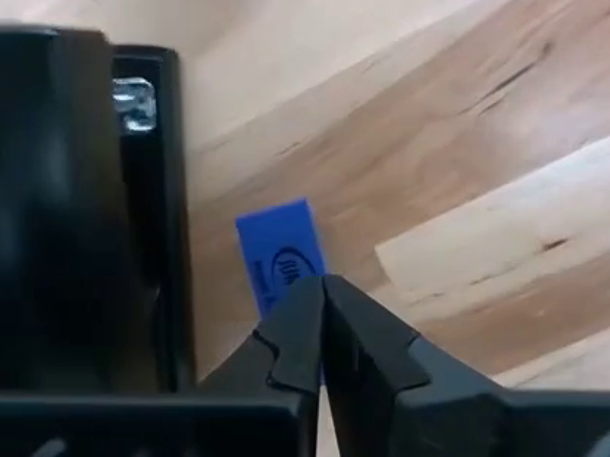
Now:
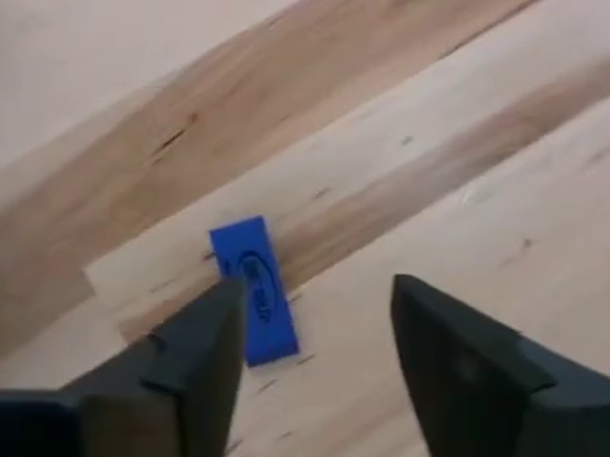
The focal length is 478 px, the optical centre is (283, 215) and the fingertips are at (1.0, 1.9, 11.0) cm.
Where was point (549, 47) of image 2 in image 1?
out of view
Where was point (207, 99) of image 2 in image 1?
[574, 18]
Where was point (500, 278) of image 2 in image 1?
out of view
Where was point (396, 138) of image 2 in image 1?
out of view
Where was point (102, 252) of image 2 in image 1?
[404, 225]
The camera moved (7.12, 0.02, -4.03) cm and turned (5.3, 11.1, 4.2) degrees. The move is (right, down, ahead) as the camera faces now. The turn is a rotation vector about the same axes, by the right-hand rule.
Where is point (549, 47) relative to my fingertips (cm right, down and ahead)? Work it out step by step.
Match in image 1: out of view, so can't triangulate
Depth by eye ≈ 18.3 cm
Right of the camera = (x − centre x) × depth / focal length = (549 − 283) × 18.3 / 478 = 10.2 cm
Down from the camera = (y − centre y) × depth / focal length = (47 − 215) × 18.3 / 478 = -6.4 cm
From the fingertips = (right, down, depth) − fingertips = (10.2, -6.4, 18.3) − (1.0, 1.9, 11.0) = (9.2, -8.3, 7.3) cm
Is that point where the fingertips would close? no
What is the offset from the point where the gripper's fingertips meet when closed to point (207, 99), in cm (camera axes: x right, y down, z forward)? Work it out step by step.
Match in image 1: (574, 18)
Lens distortion: small
Without the rotation = (574, 18) rotated by (-5.3, -11.1, -4.2) degrees = (441, 67)
Parallax in x = 441 − 207 = 234 px
Pixels from centre = 441 − 283 = 158 px
Depth = (focal length × move right − pixels from centre × move ahead) / parallax = (478 × 7.12 − 158 × (-4.03)) / 234 = (3403.36 − (-636.74)) / 234 = 4040.1 / 234 = 17.3 cm
Right of the camera = (x − centre x) × depth / focal length = (207 − 283) × 17.3 / 478 = -2.8 cm
Down from the camera = (y − centre y) × depth / focal length = (99 − 215) × 17.3 / 478 = -4.2 cm
From the fingertips = (right, down, depth) − fingertips = (-2.8, -4.2, 17.3) − (1.0, 1.9, 11.0) = (-3.8, -6.1, 6.3) cm
Is that point where the fingertips would close? no
